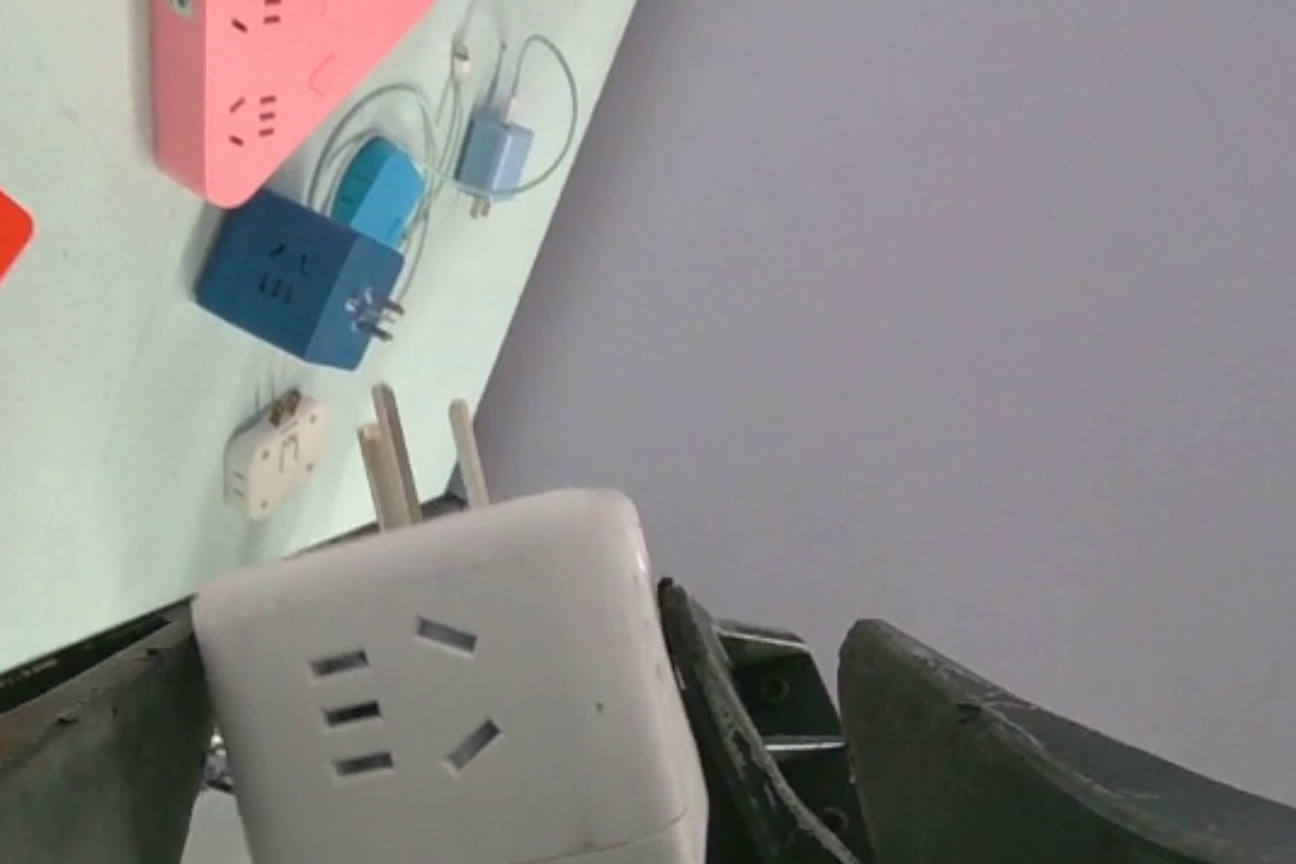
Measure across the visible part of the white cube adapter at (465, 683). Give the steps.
Real size ≈ 5.8 cm
Opposite edges: (225, 744), (661, 635)
Size in the image = √((661 − 225)² + (744 − 635)²) = 449 px
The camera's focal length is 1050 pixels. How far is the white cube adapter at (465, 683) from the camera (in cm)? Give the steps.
Depth = focal length × real size ÷ size in the image = 1050 × 5.8 ÷ 449 = 13.6 cm
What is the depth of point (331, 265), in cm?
44.0
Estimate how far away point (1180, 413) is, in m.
0.73
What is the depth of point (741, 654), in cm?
21.7
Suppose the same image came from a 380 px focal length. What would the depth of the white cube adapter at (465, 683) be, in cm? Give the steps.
Depth = focal length × real size ÷ size in the image = 380 × 5.8 ÷ 449 = 4.9 cm
